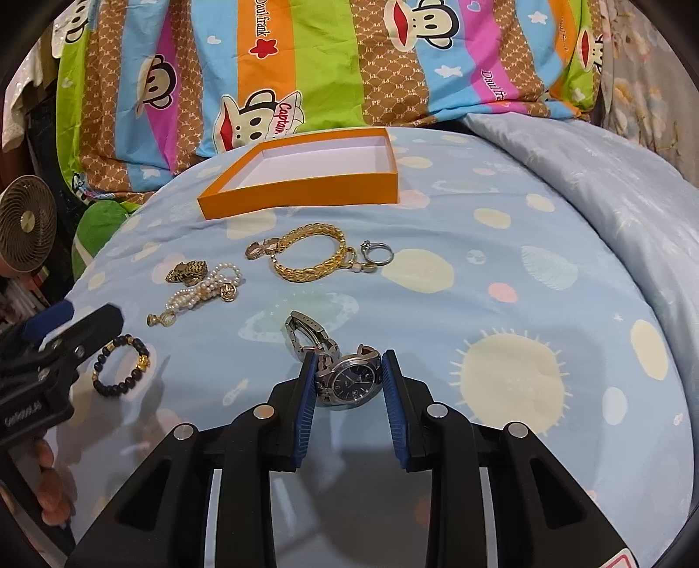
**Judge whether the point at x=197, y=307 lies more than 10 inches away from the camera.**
Nope

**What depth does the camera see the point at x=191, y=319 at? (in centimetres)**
Roughly 16.9 centimetres from the viewpoint.

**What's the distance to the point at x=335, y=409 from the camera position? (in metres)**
Roughly 0.120 metres.

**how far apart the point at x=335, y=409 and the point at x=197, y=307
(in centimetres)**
roughly 12.8 centimetres

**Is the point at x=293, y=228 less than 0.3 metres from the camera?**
Yep

